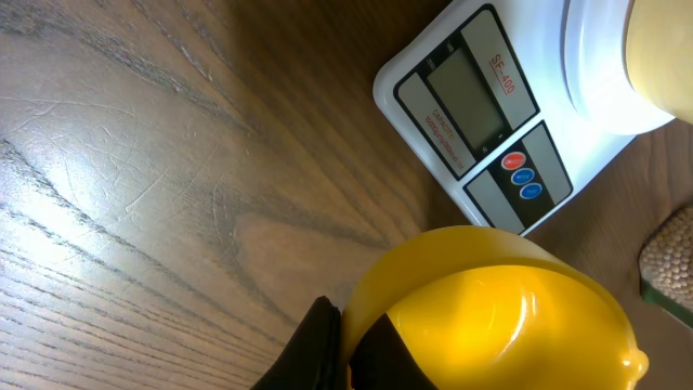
I need to know which of the spot at x=299, y=36 and the spot at x=220, y=312 is farther from the camera. Reply in plain English.

The spot at x=220, y=312 lies farther out.

I need to know which of the spot at x=87, y=365 and the spot at x=450, y=336 is farther from the camera. Reply in plain English.

The spot at x=87, y=365 lies farther out.

I need to know which of the spot at x=661, y=18 and the spot at x=453, y=366 is farther from the camera. Reply in plain English.

The spot at x=661, y=18 lies farther out.

Along the viewing direction, how far away is the spot at x=62, y=24? Round it. Reply in plain English.

Somewhere near 0.11m.

So how far is the spot at x=220, y=312 from the spot at x=661, y=18? Round it. Reply in plain English.

0.24m or so.

